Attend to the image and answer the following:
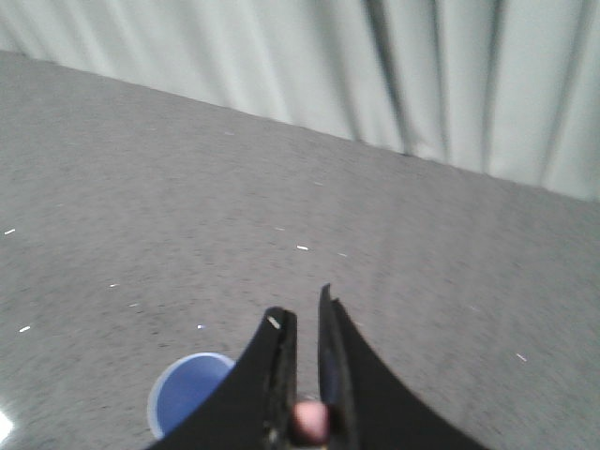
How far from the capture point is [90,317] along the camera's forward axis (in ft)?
1.878

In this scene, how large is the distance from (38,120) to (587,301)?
0.932 meters

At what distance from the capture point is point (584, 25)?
43.4cm

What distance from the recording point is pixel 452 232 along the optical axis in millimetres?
575

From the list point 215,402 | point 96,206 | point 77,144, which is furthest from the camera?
point 77,144

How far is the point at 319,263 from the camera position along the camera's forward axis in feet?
1.884

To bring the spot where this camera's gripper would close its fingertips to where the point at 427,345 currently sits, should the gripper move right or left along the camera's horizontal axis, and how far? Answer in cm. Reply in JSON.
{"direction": "right", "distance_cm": 13.3}

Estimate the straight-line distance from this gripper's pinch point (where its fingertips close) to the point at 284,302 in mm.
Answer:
435

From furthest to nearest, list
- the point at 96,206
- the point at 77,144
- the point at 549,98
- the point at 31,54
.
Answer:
the point at 31,54 > the point at 77,144 > the point at 96,206 > the point at 549,98

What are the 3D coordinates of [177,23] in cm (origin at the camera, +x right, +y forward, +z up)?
(-18.5, 72.1, 29.5)

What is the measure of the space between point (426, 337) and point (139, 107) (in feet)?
2.178

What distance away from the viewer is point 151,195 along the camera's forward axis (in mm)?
705

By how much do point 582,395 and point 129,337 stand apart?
0.475 metres

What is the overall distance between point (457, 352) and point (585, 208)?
0.849 ft

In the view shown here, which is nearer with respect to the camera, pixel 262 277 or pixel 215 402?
pixel 215 402

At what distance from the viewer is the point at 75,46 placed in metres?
0.929

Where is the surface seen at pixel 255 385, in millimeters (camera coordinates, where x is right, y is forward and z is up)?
(-7, 78, -29)

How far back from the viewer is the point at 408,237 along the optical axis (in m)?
0.581

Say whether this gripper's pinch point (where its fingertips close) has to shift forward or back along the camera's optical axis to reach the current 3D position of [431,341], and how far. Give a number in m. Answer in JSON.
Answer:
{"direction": "forward", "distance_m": 0.370}

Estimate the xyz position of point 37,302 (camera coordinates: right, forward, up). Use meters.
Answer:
(-0.334, 0.601, -0.114)

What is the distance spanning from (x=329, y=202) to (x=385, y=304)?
0.174m

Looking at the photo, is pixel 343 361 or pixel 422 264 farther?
pixel 422 264

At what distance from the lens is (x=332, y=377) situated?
0.262 ft

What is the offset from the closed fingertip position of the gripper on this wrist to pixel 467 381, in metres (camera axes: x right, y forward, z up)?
(0.163, 0.338, -0.131)

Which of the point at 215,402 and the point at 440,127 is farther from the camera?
the point at 440,127

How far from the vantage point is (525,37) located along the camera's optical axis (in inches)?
18.42

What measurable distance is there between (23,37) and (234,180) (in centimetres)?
68.1
